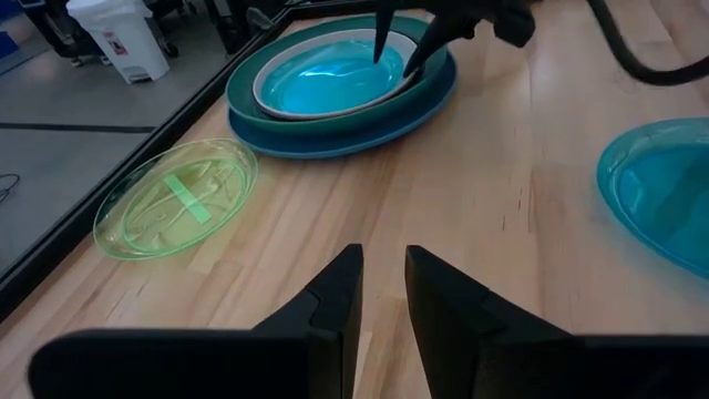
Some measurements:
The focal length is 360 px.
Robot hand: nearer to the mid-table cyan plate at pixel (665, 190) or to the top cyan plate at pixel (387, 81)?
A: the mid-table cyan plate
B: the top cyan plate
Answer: A
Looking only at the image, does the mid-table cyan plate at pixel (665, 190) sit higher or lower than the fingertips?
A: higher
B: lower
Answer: A
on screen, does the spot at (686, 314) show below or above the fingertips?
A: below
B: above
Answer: A
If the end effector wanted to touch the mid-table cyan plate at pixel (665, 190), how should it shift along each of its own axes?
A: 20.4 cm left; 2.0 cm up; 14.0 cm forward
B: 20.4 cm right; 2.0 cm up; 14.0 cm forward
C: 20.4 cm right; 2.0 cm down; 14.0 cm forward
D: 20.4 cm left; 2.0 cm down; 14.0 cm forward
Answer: C
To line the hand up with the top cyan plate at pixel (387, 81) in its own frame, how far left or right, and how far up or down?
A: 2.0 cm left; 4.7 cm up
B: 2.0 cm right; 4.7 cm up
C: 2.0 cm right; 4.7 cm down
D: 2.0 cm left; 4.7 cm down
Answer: B
